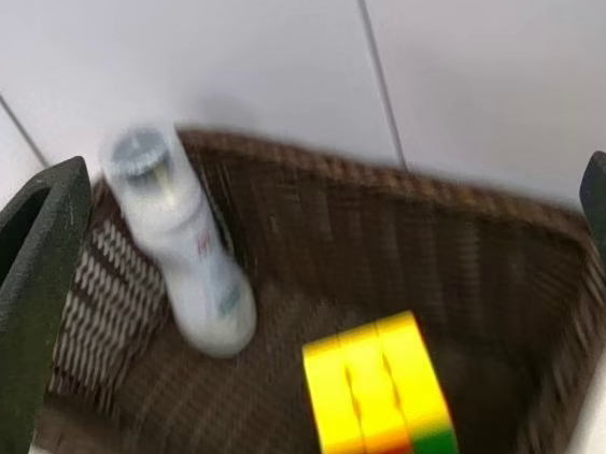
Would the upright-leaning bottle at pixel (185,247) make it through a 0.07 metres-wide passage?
Yes.
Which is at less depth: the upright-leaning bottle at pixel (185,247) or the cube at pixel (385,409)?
The cube.
